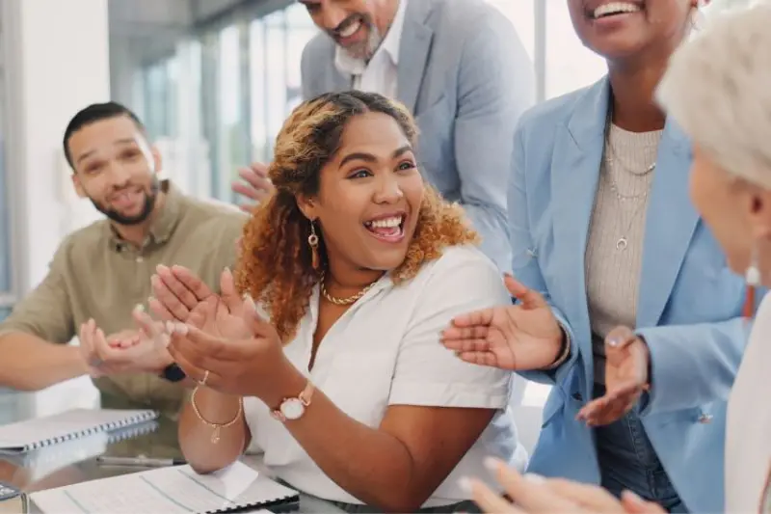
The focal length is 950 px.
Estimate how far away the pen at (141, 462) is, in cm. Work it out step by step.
Edge pixels: (96, 460), (185, 463)
True size parallel to the image plane ~ 17.3 cm
Size in pixels = sqrt((185 - 96)**2 + (463 - 460)**2) = 89 px
Distance from the camera = focal length * true size / size in pixels = 950 * 17.3 / 89 = 184.7 cm
